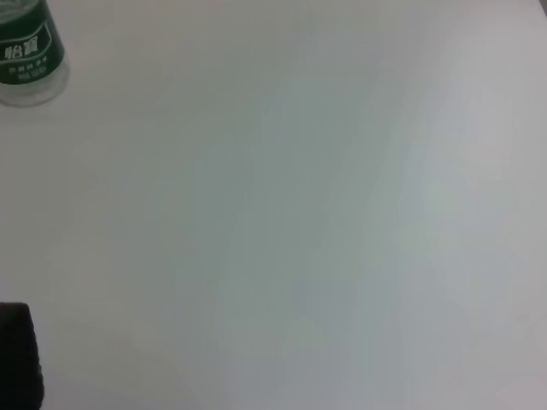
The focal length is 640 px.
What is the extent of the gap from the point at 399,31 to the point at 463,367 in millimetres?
280

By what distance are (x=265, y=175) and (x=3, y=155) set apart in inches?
6.94

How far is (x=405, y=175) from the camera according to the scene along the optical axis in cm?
42.5

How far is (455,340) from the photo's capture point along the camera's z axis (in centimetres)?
35.6

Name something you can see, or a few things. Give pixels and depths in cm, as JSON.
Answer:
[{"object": "bottle", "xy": [11, 38], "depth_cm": 41.7}]

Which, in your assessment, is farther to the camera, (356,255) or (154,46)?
(154,46)

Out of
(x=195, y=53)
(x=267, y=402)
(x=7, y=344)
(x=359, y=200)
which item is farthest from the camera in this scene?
(x=195, y=53)

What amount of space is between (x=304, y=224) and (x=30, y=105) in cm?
21.6

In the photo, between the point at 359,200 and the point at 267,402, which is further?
the point at 359,200

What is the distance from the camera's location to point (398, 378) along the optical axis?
0.34 m

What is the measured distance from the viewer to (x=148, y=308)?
369mm

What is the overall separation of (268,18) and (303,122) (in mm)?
118

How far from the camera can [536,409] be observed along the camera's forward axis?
0.33 meters

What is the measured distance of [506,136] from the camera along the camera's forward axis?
44.5cm

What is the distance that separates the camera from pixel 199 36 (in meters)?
0.51

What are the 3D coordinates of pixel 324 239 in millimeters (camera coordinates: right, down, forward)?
(32, 22, 395)

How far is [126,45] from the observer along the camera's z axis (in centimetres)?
50.2

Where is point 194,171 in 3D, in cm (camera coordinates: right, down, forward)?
(-5.3, -2.3, 42.8)
